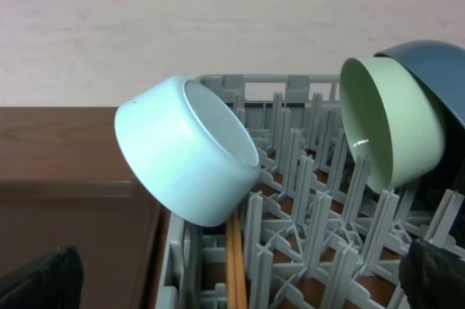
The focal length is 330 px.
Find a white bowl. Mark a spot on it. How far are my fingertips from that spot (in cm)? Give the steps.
Where the fingertips would meet: pixel (235, 271), depth ≈ 9.5 cm
White bowl: pixel (186, 145), depth ≈ 19.8 cm
Ahead = object depth - fingertip depth = 19.8 - 9.5 = 10.3 cm
Right of the fingertips ≈ -3.0 cm
Down from the fingertips ≈ -3.8 cm
Total distance = √(ahead² + right² + down²) = √(10.3² + (-3.0)² + (-3.8)²) = 11.4 cm
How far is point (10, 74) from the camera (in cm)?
56.7
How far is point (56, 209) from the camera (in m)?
0.35
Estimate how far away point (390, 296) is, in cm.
26.6
